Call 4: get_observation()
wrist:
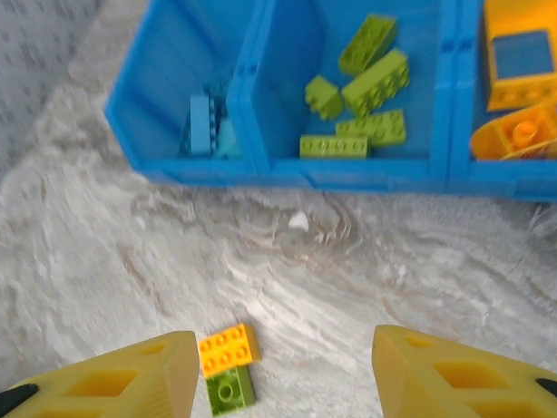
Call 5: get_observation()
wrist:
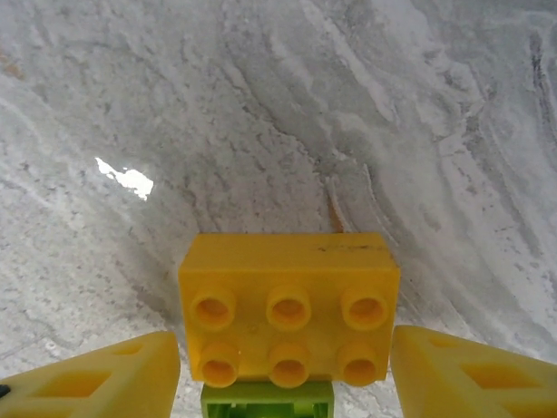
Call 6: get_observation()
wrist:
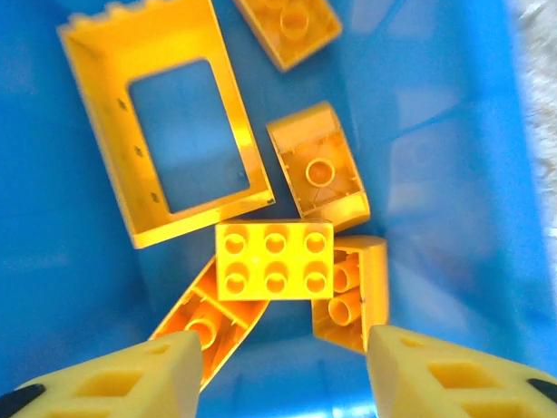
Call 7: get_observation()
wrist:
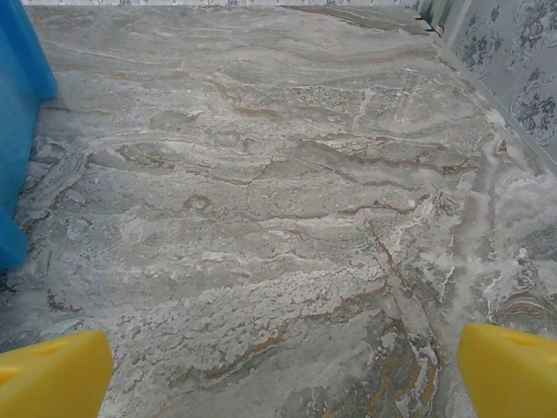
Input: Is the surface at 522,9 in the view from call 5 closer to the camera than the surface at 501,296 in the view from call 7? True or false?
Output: True.
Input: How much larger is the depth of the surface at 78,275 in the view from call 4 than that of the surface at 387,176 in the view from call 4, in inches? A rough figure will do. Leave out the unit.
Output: 6
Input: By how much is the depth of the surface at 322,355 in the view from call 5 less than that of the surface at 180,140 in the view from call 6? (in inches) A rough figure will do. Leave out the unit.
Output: 4
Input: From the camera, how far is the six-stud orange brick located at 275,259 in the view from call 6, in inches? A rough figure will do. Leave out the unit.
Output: 6
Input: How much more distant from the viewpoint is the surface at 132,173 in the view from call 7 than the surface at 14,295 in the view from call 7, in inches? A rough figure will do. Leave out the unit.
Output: 2
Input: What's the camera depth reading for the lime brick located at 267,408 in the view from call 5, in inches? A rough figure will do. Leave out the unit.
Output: 3
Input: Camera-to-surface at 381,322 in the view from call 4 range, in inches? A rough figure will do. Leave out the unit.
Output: 11
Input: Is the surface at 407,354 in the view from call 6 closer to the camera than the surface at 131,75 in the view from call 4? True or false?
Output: True.
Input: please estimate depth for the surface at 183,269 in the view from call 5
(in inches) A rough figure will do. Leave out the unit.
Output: 3
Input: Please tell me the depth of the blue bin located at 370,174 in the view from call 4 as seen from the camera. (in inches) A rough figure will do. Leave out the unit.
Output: 11
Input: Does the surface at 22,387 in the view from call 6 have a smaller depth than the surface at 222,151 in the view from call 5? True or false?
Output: True.
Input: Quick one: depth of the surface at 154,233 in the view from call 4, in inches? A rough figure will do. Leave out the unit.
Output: 16
